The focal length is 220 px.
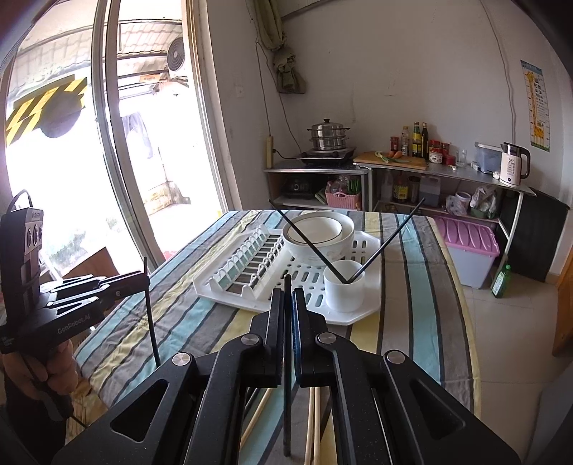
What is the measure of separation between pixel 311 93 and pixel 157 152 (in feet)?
6.92

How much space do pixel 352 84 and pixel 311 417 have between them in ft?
6.02

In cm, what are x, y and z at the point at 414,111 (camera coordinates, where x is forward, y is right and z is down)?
(116.4, 91.4, -91.1)

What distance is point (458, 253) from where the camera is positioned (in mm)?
1017

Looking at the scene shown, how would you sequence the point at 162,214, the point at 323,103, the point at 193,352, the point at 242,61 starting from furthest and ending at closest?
the point at 162,214 > the point at 323,103 > the point at 242,61 > the point at 193,352

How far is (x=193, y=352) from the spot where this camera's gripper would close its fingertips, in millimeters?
286

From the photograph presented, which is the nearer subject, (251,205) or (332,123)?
(332,123)

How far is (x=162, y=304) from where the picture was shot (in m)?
0.43

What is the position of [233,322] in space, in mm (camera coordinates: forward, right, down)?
(369, -92, 148)

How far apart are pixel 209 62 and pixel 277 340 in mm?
1508

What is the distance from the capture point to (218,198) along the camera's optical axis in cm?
145.1

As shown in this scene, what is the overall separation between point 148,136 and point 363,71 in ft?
8.27

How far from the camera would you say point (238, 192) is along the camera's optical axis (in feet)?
4.59

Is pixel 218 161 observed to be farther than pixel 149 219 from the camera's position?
Yes

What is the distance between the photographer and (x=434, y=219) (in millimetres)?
1280

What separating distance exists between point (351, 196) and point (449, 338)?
3.762 feet

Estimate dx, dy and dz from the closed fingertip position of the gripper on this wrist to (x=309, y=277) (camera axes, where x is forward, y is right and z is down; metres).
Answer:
(0.315, 0.050, 0.039)

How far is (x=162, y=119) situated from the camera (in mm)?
2331

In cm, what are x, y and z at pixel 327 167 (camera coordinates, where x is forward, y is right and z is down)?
(129.8, 26.6, -45.0)

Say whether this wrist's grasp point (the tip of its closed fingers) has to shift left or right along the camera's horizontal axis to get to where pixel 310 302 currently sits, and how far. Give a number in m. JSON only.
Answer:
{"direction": "right", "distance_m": 0.044}

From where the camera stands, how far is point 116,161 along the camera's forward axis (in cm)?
79.8

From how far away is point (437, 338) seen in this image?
26.0 cm

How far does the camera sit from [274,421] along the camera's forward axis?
0.21 meters

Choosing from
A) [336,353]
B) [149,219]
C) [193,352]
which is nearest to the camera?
[336,353]

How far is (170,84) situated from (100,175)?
2322 mm

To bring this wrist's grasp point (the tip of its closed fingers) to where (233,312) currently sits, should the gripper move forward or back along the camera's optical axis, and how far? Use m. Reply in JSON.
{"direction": "forward", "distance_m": 0.262}

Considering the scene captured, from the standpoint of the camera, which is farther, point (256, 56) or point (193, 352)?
point (256, 56)
